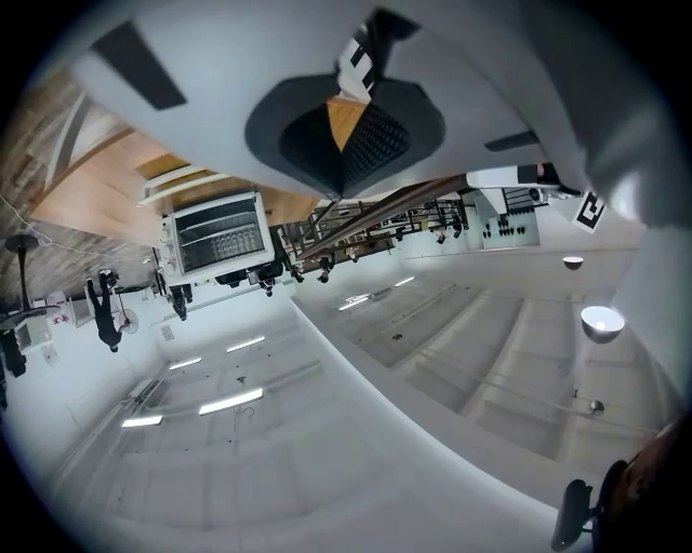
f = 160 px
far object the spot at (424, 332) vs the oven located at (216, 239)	spot at (424, 332)
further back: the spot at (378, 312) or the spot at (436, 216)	spot at (378, 312)
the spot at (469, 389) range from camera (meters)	2.0
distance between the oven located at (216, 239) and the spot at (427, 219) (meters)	4.7
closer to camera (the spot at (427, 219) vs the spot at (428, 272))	spot at (427, 219)
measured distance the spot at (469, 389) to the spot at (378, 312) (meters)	3.6
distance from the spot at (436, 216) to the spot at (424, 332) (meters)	3.3
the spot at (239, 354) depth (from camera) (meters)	4.3
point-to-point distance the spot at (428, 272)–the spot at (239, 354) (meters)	7.3
